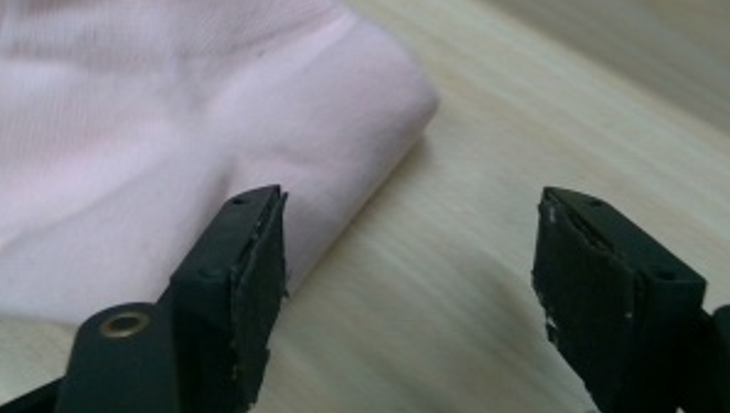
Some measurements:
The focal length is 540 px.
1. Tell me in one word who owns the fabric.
Unknown
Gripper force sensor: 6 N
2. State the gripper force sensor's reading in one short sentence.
The gripper force sensor reads 6 N.
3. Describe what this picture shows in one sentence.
A pale pink piece of fabric lies on a light wood-grain surface, with the two black fingers of an open gripper in the foreground.
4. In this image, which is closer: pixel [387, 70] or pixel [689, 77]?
Should be pixel [387, 70].
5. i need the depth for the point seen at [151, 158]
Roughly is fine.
The point seen at [151, 158] sits about 4 in away.
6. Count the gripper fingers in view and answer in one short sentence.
There are two gripper fingers in view.
